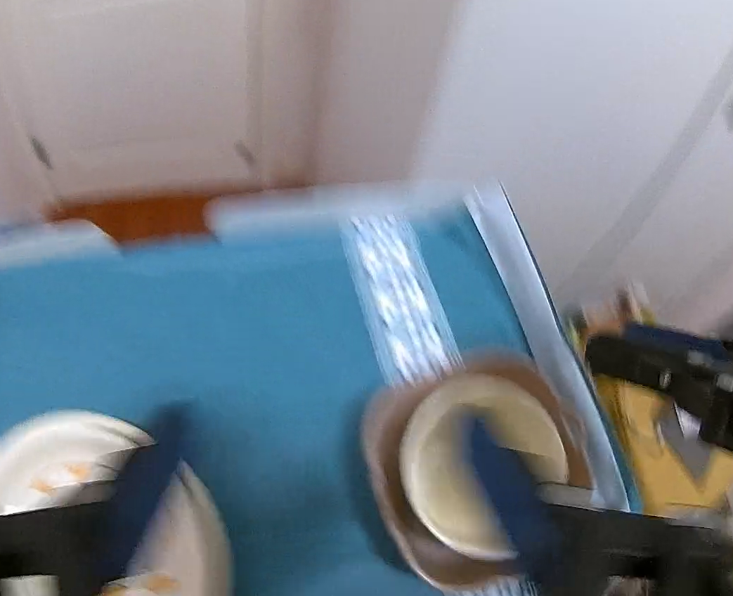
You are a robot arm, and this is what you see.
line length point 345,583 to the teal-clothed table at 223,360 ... 0.209 meters
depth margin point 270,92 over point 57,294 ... 0.776 meters
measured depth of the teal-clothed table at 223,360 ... 0.352 meters
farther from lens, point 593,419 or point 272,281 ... Point 272,281
